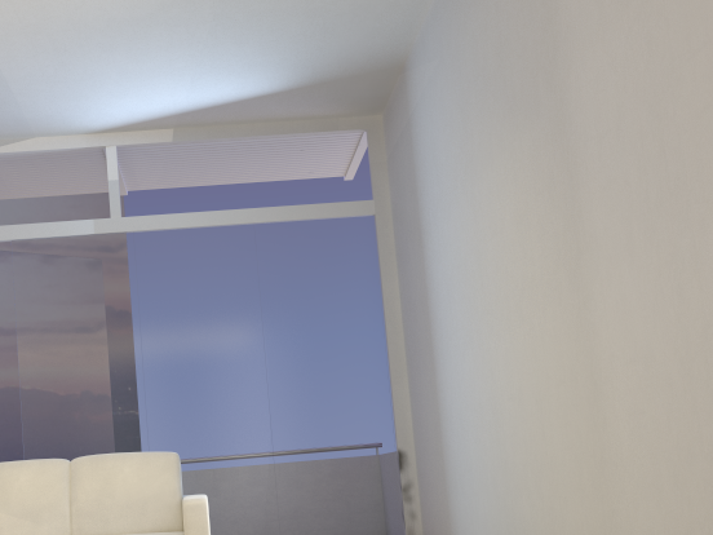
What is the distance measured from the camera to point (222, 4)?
7.24 metres

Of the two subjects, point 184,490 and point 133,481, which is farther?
point 184,490

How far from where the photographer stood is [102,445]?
9.01m

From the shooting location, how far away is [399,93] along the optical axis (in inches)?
350

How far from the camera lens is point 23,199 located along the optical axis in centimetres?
1611

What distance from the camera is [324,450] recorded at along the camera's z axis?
9214 mm

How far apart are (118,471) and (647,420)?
3.37 meters

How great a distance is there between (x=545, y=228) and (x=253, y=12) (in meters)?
2.88

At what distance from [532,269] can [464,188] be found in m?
1.42

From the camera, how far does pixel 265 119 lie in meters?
9.56

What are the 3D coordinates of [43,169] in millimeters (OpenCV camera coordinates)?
(-2756, -860, 10014)

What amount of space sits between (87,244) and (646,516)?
6.03 metres

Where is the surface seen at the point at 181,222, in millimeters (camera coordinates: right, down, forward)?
(-1440, -366, 9399)

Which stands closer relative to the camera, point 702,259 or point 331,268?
point 702,259

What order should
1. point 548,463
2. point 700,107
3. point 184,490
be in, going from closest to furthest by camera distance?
point 700,107
point 548,463
point 184,490

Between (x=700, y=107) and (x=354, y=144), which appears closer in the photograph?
(x=700, y=107)

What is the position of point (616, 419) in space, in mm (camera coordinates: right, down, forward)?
(1043, 612, 4646)

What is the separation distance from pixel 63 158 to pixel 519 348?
17.0 ft

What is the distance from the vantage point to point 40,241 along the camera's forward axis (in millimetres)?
9254

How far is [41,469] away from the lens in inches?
256

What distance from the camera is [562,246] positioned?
5208 millimetres

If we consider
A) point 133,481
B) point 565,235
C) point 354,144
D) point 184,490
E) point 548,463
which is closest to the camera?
point 565,235

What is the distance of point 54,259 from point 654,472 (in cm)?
616
